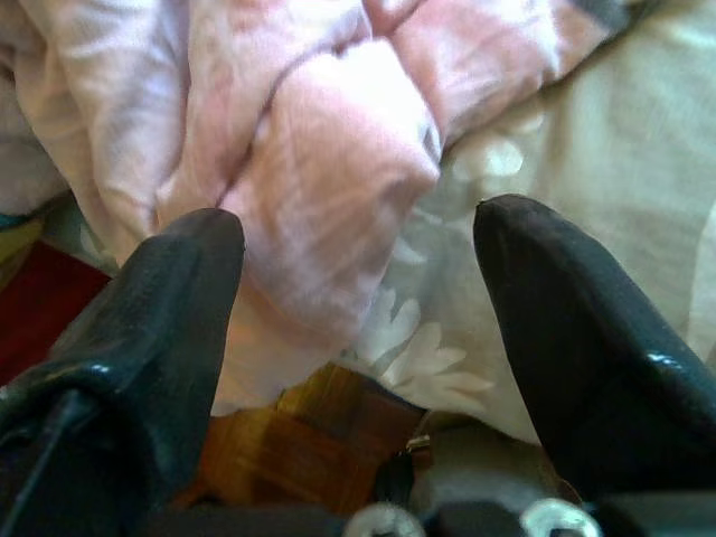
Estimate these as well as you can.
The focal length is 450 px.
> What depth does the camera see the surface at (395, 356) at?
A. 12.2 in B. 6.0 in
B
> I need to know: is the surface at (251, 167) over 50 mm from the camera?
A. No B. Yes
B
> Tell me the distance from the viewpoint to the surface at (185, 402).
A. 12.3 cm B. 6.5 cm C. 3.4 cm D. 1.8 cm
B
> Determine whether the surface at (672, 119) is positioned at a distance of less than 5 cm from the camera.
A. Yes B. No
B
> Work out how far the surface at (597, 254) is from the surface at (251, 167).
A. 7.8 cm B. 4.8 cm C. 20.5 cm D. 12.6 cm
A
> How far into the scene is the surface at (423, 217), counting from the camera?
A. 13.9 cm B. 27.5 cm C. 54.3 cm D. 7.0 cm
A
